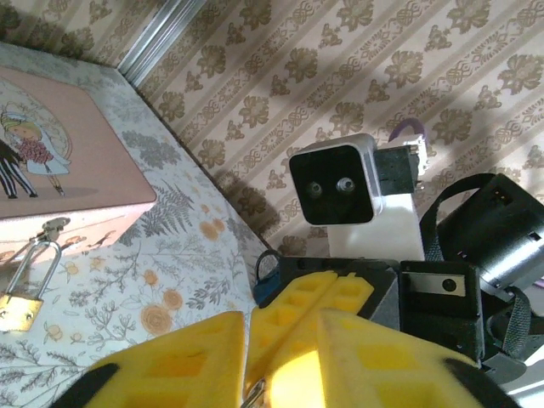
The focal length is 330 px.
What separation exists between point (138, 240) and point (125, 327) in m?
0.126

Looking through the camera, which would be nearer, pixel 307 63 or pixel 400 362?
pixel 400 362

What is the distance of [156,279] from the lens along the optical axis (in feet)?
1.360

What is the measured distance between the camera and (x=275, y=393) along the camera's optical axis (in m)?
0.101

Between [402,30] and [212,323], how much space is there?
2.217 ft

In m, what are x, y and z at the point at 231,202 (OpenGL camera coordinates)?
(-0.100, 0.004, -0.765)

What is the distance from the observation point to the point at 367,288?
135 mm

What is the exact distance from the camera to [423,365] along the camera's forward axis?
0.062m

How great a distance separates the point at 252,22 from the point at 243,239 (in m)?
0.438

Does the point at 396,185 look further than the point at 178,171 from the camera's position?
No

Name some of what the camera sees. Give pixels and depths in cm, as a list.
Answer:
- pink box (59,144): 31.0 cm
- padlock (15,308): 25.7 cm

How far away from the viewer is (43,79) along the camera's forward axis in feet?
1.158

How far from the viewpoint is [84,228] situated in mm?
310

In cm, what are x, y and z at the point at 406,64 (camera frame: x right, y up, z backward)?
(24.6, 26.2, -61.4)

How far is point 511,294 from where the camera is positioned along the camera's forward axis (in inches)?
8.60

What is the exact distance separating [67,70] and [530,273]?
0.677 m

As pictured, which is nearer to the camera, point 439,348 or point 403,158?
point 439,348

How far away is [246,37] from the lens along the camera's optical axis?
2.223 ft
